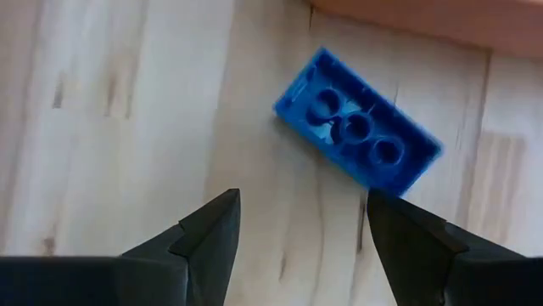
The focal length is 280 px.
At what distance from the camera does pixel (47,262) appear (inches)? 1.4 inches
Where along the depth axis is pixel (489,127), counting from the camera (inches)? 5.4 inches
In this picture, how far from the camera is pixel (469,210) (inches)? 5.4 inches
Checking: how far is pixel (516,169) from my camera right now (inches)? 5.4 inches
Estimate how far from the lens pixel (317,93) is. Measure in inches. 4.7 inches
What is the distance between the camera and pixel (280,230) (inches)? 5.4 inches
